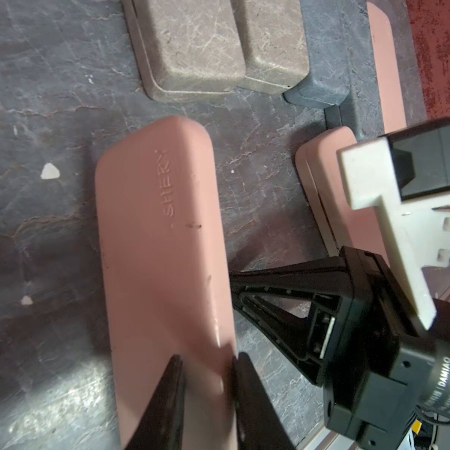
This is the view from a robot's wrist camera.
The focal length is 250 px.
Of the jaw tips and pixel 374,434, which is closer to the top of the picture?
the jaw tips

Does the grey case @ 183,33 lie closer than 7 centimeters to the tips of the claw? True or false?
false

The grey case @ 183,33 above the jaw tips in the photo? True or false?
true

